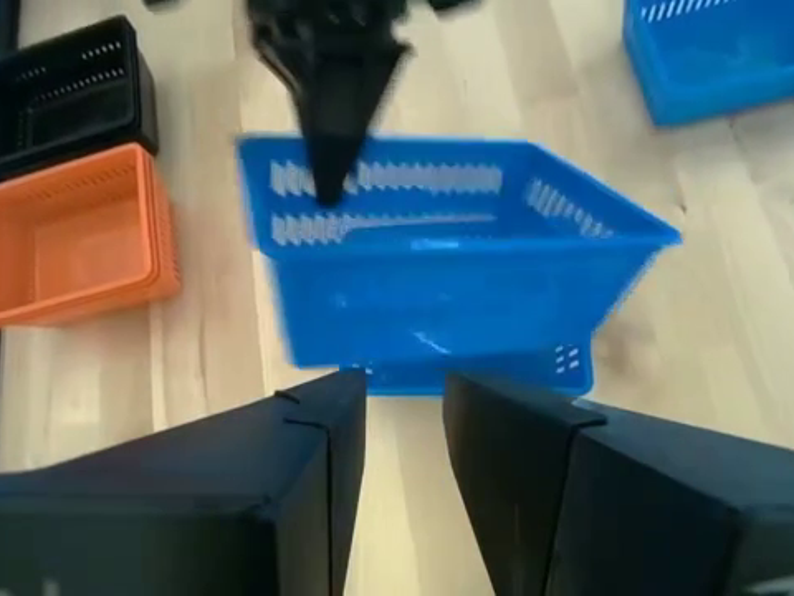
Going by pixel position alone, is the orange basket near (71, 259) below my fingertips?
No
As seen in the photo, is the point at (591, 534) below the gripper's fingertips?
Yes
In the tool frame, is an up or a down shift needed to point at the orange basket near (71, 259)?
Down
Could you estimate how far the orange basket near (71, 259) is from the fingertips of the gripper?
Around 17.5 inches
